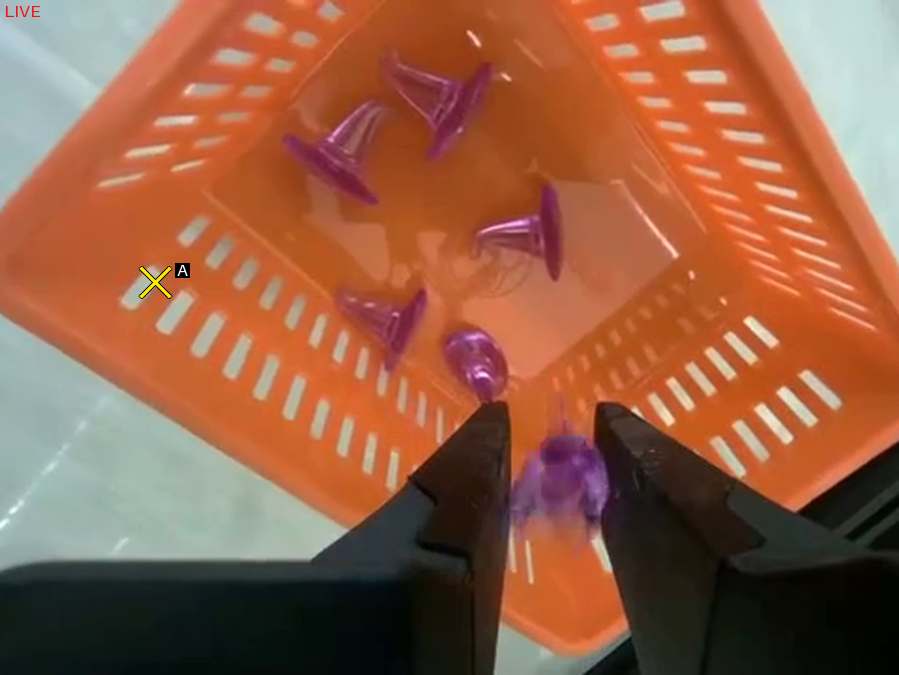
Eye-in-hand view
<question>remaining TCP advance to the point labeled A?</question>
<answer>1.5 cm more.</answer>
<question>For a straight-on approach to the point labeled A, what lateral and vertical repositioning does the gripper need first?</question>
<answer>Jog 7.7 cm to the left and 2.5 cm up.</answer>
